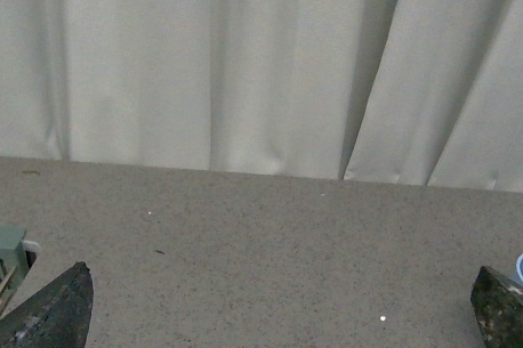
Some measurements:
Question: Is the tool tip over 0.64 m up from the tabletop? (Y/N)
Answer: N.

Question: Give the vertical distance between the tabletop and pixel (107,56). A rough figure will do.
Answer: Roughly 0.16 m.

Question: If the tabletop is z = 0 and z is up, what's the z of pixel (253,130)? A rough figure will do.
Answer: Roughly 0.07 m.

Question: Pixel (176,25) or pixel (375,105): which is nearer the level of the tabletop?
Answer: Pixel (375,105).

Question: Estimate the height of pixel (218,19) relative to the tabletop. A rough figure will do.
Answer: Roughly 0.21 m.

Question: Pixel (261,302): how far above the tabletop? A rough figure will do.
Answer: Roughly 0.00 m.

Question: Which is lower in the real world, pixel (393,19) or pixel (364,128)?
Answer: Pixel (364,128).

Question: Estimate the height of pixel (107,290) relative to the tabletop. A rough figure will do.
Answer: Roughly 0.00 m.

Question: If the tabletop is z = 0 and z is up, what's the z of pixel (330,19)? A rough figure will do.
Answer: Roughly 0.23 m.

